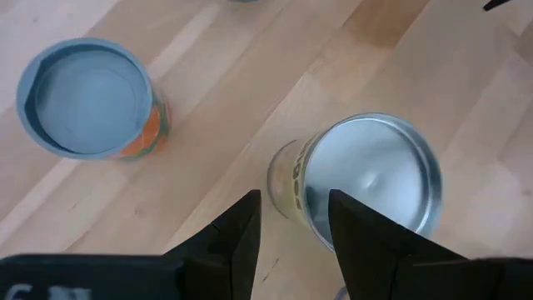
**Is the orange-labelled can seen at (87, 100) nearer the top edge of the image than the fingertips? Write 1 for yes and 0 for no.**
1.

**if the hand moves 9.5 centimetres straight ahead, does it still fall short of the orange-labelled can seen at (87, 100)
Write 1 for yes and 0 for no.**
0

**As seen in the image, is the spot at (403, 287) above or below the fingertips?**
Below.

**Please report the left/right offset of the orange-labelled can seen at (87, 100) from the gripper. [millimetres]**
Left 107 millimetres.

